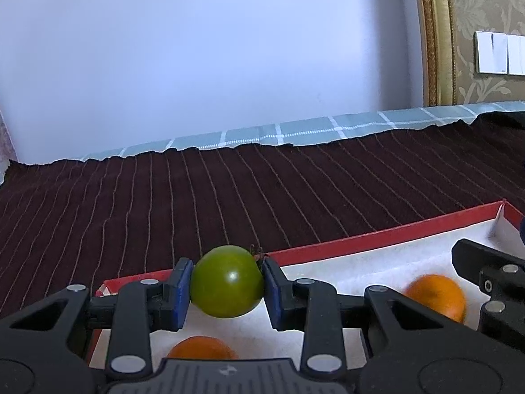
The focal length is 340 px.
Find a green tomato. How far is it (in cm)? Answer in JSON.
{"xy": [226, 280], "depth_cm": 12.7}
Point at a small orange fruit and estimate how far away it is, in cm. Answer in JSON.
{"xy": [197, 346], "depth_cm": 16.0}
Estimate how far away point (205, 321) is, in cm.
21.0
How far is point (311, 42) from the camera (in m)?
0.69
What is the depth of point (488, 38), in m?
0.49
